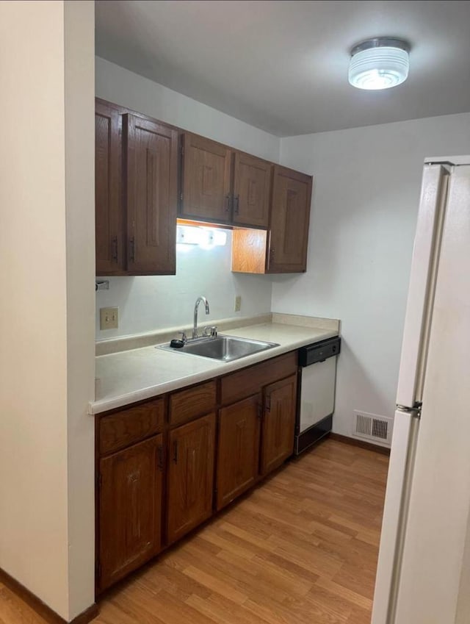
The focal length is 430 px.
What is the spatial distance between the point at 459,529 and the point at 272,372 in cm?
142

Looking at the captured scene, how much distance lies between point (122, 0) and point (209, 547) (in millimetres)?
2337

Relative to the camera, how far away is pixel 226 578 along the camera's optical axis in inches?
75.5

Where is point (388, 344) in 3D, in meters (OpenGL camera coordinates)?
(1.12, -0.24, -3.13)

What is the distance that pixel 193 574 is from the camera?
6.34ft

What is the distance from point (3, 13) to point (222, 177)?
4.05 feet

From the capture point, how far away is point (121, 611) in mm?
1721

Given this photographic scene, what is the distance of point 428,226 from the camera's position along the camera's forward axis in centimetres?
132

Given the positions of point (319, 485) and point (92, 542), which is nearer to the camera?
point (92, 542)

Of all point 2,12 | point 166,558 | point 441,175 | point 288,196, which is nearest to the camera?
point 441,175

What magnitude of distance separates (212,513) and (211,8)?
7.42 ft

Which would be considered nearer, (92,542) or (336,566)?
(92,542)

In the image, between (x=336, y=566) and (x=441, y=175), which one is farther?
(x=336, y=566)

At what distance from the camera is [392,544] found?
1.44 m

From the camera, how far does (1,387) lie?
1786 millimetres

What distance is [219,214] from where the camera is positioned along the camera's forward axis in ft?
8.06

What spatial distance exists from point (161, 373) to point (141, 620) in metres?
0.98

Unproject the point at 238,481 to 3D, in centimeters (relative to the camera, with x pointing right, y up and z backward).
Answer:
(2, -97, -244)

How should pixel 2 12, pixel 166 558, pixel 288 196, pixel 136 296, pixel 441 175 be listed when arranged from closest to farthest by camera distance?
pixel 441 175, pixel 2 12, pixel 166 558, pixel 136 296, pixel 288 196

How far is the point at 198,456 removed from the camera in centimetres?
210

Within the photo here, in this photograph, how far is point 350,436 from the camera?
132 inches

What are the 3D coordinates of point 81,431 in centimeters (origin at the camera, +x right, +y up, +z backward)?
(-56, -43, -154)

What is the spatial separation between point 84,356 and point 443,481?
1.27 m
